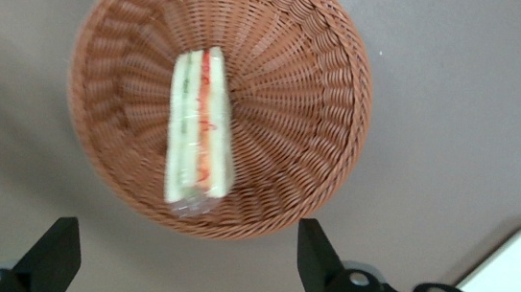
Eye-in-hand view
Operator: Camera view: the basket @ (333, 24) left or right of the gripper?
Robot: right
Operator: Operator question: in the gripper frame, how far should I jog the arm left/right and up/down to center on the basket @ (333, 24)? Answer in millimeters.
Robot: 112 to the right / 94 up
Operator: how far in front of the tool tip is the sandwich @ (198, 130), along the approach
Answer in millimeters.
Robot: 166
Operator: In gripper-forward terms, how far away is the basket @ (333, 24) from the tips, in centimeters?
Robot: 17.7
